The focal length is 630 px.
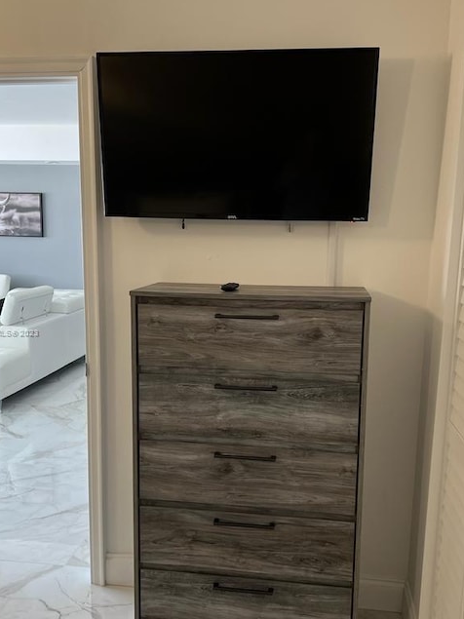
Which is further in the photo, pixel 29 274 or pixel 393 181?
pixel 29 274

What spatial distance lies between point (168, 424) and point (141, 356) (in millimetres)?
250

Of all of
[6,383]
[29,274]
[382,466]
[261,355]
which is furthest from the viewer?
[29,274]

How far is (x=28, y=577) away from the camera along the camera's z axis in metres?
2.62

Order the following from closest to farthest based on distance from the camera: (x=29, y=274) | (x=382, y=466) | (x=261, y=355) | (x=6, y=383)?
(x=261, y=355)
(x=382, y=466)
(x=6, y=383)
(x=29, y=274)

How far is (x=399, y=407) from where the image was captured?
7.74 feet

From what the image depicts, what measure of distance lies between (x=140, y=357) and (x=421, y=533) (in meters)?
1.18

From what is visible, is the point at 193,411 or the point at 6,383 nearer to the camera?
the point at 193,411

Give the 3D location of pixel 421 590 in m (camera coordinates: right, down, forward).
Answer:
(0.65, 0.96, 2.11)

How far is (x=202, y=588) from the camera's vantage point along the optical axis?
215 cm

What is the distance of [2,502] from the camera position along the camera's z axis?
342cm

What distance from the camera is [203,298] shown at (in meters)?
2.04

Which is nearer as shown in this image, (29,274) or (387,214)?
(387,214)

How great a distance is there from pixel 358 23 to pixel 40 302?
4.50m

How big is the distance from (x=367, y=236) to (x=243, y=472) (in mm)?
958

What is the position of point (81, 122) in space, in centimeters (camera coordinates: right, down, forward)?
(-57, -71, 239)

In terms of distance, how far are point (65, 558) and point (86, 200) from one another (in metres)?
1.60

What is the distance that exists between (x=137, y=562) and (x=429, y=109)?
188 centimetres

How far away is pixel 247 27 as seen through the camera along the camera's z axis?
2263 millimetres

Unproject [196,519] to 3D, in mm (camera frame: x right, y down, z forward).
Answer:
(-122, 721, 2125)

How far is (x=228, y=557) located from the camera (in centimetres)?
212

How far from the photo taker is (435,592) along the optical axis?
205cm

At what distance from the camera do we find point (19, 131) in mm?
6822
